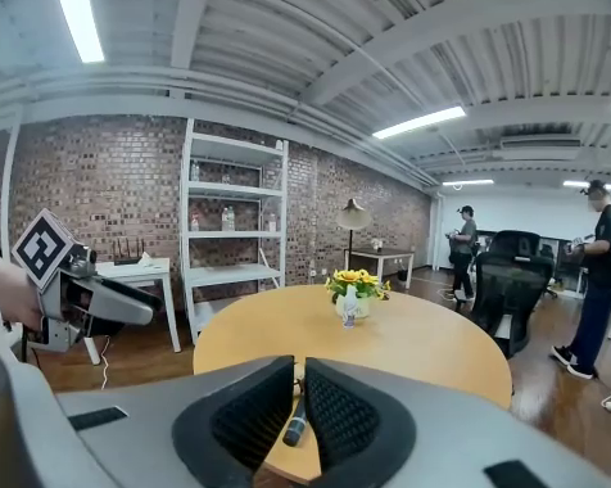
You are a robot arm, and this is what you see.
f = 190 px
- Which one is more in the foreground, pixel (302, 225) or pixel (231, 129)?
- Pixel (231, 129) sits closer.
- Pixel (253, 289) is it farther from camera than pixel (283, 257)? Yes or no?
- yes
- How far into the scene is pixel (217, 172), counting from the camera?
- I'd say 2.2 meters.
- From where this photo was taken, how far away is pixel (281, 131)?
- 2.6 meters from the camera.
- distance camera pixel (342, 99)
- Depth: 2.5 meters.
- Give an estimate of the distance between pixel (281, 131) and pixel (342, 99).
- I'd say 1.0 meters.
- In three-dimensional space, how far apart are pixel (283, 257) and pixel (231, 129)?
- Roughly 1.8 meters.
